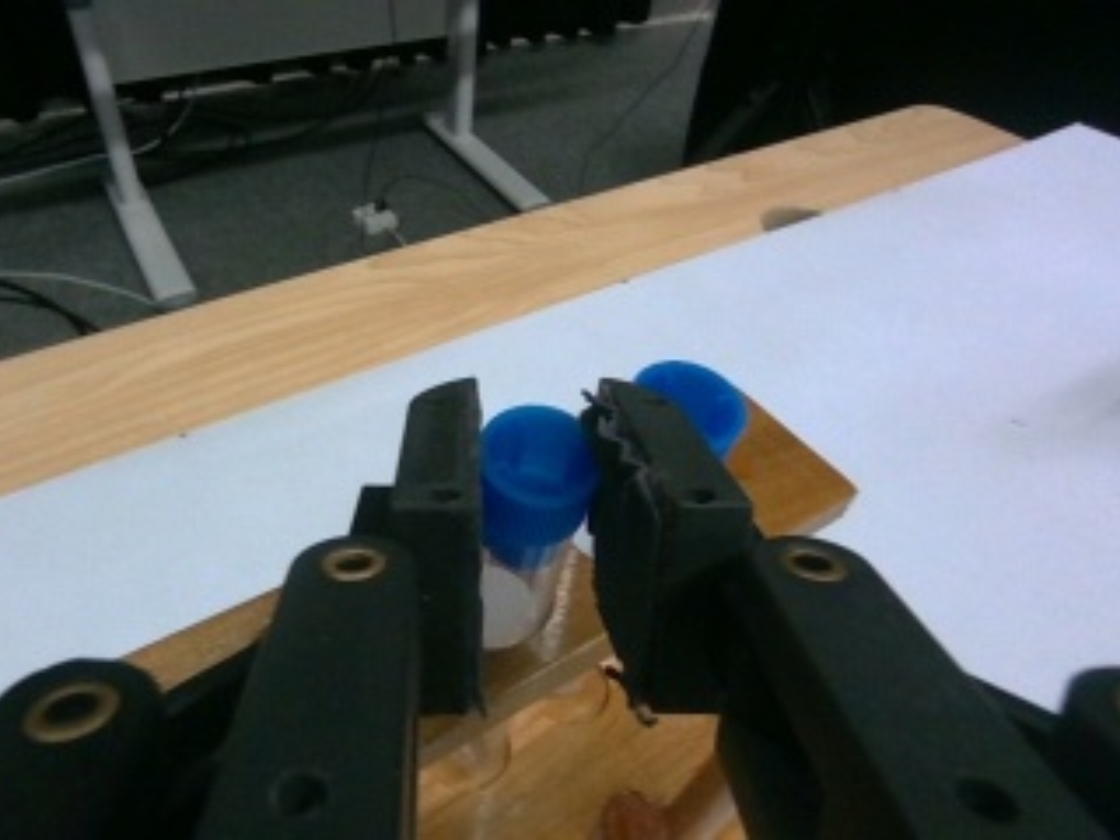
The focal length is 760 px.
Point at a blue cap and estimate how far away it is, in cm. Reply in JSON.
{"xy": [705, 393], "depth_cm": 9.1}
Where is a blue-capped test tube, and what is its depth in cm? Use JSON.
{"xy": [540, 474], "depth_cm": 8.9}
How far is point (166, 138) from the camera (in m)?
1.671
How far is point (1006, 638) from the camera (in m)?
0.220
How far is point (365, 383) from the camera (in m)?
0.283
